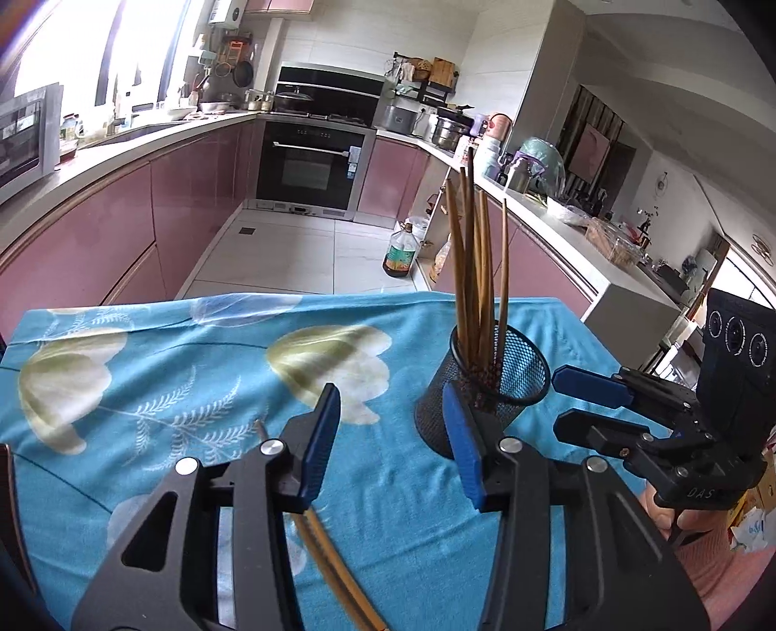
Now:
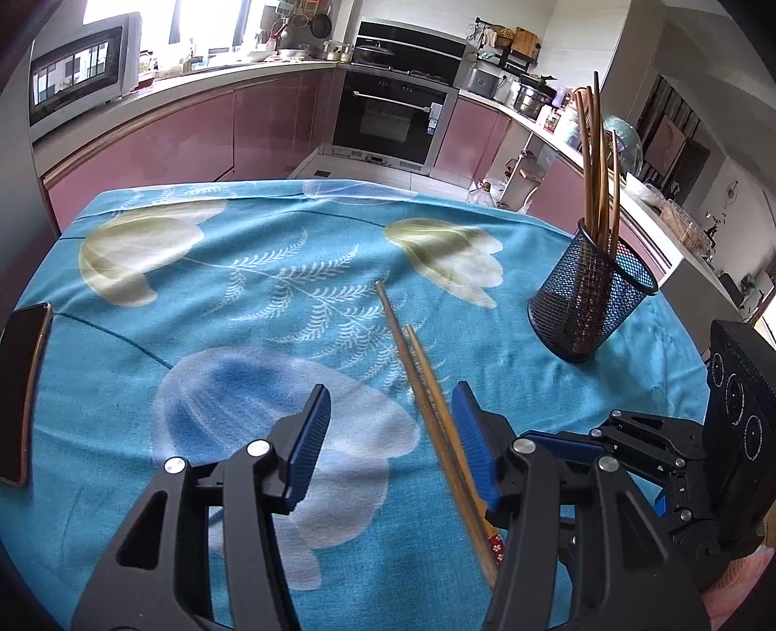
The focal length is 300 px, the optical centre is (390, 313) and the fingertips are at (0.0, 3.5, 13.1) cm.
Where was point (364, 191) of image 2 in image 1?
[248, 307]
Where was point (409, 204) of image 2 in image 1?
[291, 315]
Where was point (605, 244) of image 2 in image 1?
[487, 347]
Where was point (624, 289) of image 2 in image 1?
[500, 406]
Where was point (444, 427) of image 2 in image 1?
[325, 551]
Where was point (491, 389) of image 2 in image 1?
[370, 509]
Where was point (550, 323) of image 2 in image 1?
[433, 432]
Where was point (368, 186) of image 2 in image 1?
[252, 299]
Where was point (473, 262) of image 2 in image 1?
[356, 371]
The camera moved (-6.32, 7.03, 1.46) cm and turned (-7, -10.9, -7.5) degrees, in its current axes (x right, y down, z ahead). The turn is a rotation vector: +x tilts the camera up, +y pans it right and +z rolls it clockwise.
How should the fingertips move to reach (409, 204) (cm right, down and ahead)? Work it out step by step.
In image 1: (291, 315)
Lens distortion: too large to triangulate
Estimated depth: about 30.8 cm
Right of the camera: about 2.0 cm
Down from the camera: about -11.8 cm
Offset = (right, down, depth) - fingertips = (2.0, -11.8, 30.8) - (0.0, 3.5, 13.1) = (2.0, -15.3, 17.7) cm
Between the fingers? no
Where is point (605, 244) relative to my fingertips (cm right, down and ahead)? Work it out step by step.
In image 1: (487, 347)
Lens distortion: too large to triangulate
Estimated depth: about 20.4 cm
Right of the camera: about 18.5 cm
Down from the camera: about -6.0 cm
Offset = (right, down, depth) - fingertips = (18.5, -6.0, 20.4) - (0.0, 3.5, 13.1) = (18.5, -9.5, 7.3) cm
Between the fingers? no
